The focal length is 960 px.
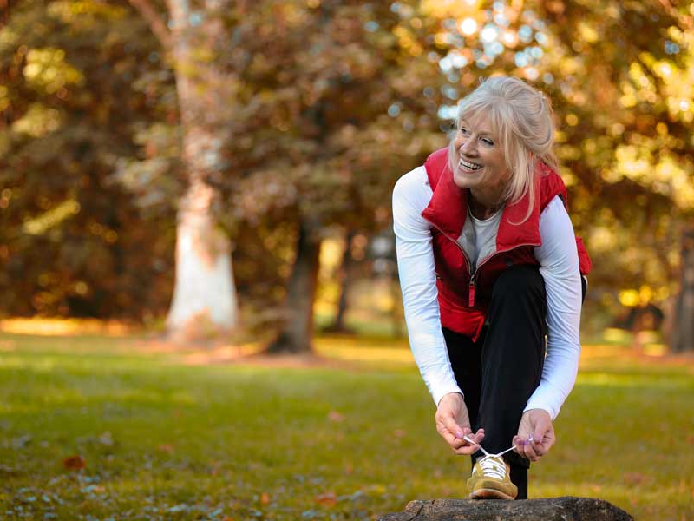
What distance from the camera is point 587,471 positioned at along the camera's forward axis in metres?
6.57

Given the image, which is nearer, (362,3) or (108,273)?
(362,3)

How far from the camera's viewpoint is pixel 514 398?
127 inches

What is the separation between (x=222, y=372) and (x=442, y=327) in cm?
1047

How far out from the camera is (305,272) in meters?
17.8

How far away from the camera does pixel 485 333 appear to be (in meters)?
3.55

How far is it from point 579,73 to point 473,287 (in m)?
11.4

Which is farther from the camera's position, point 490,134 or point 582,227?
point 582,227

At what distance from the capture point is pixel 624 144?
1545 centimetres

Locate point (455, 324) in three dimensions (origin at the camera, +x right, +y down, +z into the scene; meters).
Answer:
(0.40, 0.24, 3.57)

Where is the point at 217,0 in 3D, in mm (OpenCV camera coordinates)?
(-2236, -4479, 16627)

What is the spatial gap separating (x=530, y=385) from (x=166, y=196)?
44.2ft

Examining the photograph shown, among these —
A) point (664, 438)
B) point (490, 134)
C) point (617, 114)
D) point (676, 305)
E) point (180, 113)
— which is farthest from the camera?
point (676, 305)

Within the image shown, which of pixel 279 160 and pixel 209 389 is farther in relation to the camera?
pixel 279 160

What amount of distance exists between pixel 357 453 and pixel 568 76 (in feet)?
29.8

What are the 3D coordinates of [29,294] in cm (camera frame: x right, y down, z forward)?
(-960, 103, 2912)

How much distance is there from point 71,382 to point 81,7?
10.3 m

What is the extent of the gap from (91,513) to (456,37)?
11.8m

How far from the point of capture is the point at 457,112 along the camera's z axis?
3.34 m

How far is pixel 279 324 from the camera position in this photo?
1828 centimetres

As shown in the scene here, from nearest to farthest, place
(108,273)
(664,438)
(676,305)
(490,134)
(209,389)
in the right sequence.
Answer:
(490,134)
(664,438)
(209,389)
(676,305)
(108,273)

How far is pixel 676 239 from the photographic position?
23.6 m

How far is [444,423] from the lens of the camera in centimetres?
318
